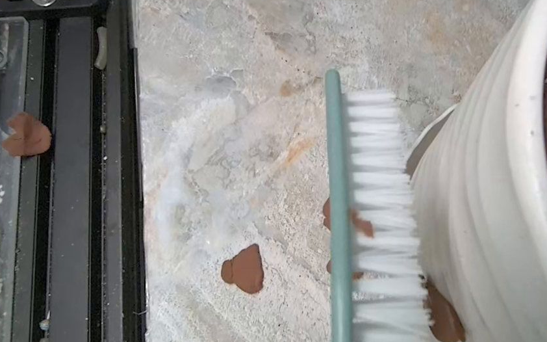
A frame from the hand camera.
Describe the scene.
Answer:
A brush with white bristles and a teal back is on a mottled grey stone-like surface, next to a ribbed white container. Several brown pieces are scattered around, some partly hidden by the brush. Dark rails or tracks run along the left side.
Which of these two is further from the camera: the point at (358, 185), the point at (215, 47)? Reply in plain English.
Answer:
Out of the point at (358, 185) and the point at (215, 47), the one further from the camera is the point at (215, 47).
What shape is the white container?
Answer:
It looks round, with curved ridges around its side.
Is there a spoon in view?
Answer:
No, there is no spoon in view.
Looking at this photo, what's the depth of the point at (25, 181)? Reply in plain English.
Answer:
The distance between the lens and the point at (25, 181) is 270 mm.
